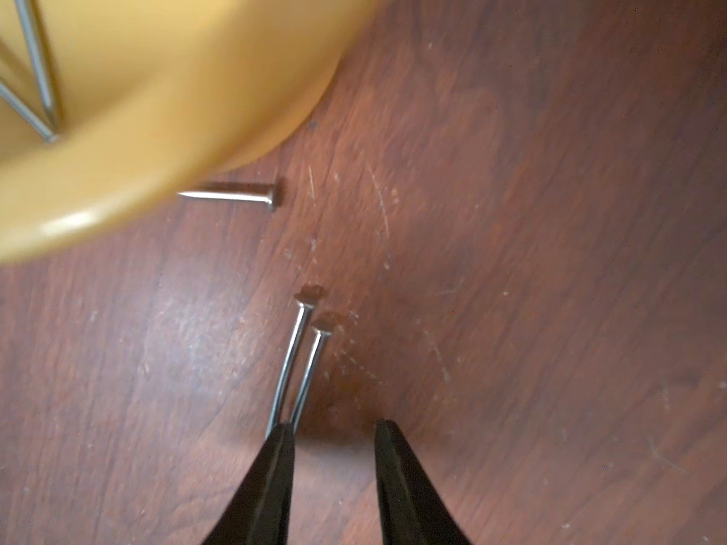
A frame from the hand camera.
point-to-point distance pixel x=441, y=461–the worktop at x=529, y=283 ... 6.3 centimetres.
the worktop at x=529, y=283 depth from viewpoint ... 9.7 centimetres.
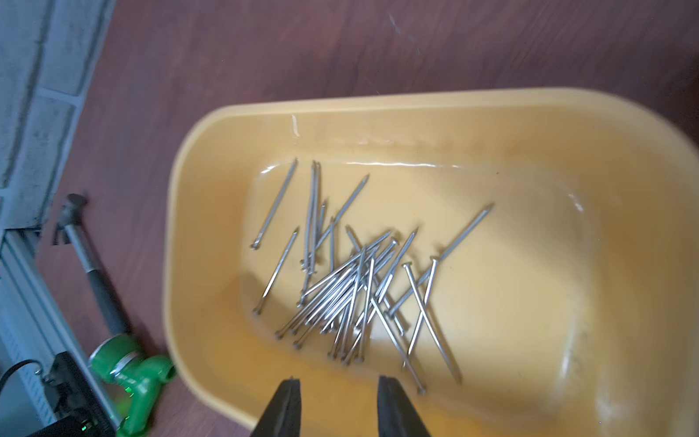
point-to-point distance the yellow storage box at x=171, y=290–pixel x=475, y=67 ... 22.0 centimetres.
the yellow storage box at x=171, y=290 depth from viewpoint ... 18.4 centimetres.
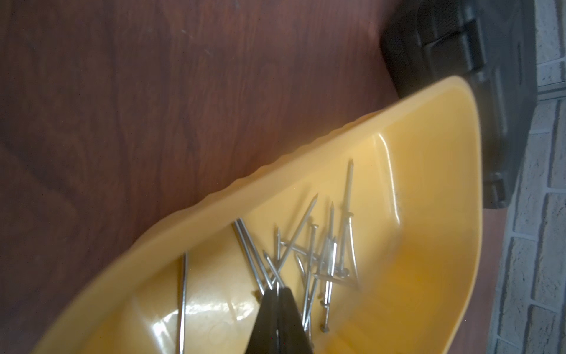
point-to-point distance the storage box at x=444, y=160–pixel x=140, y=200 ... 20.9 centimetres.
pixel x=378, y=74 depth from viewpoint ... 18.0 centimetres.
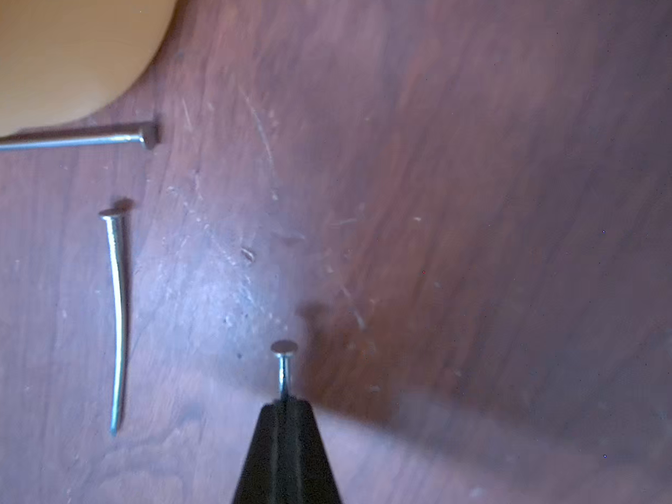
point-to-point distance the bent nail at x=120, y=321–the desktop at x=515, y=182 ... 11.2 centimetres.
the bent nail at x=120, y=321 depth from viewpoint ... 10.3 centimetres.
